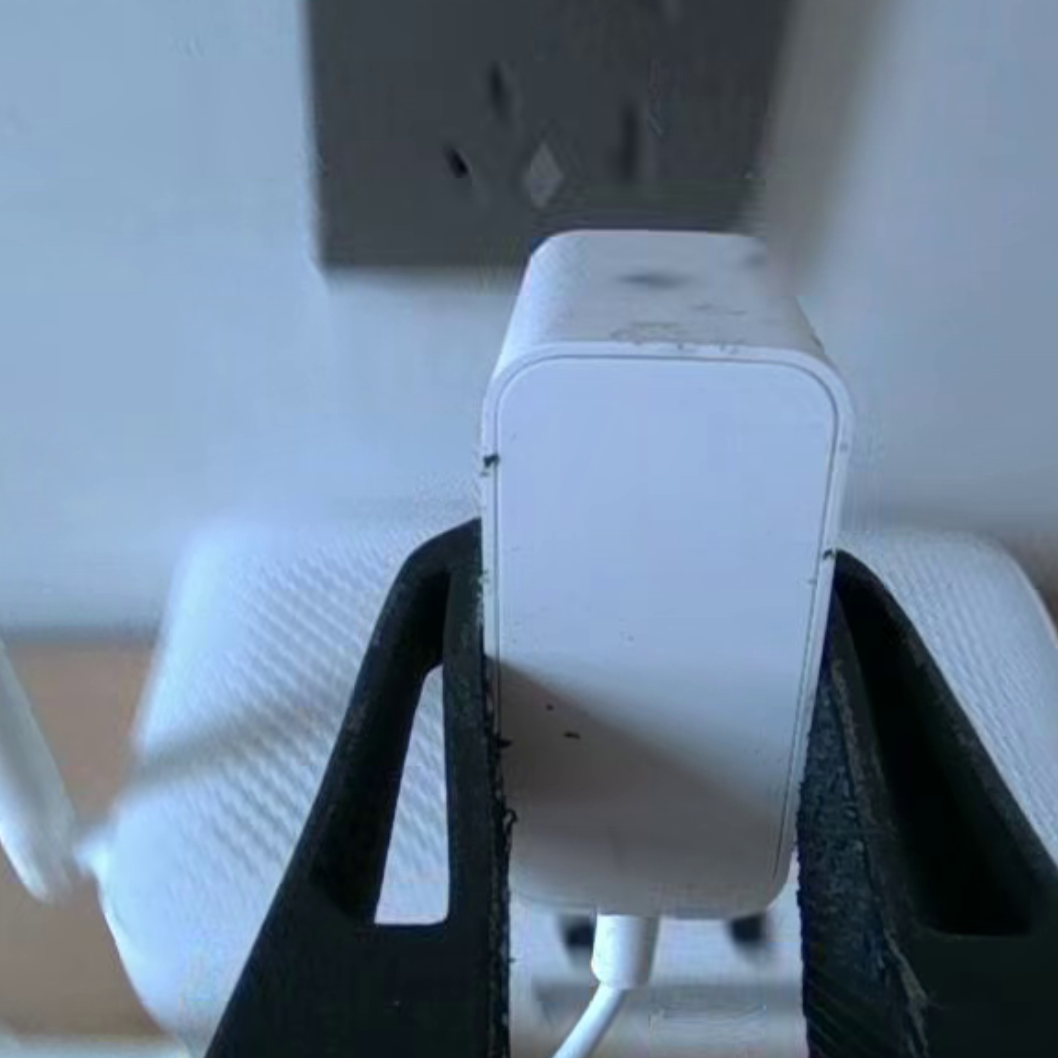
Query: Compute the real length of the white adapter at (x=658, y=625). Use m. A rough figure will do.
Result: approx. 0.07 m
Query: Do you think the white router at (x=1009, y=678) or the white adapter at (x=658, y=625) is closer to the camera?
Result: the white adapter
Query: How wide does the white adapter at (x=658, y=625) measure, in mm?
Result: approx. 29 mm
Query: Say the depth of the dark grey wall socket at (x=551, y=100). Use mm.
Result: approx. 218 mm
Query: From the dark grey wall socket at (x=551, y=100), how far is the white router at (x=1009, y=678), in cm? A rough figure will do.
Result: approx. 16 cm
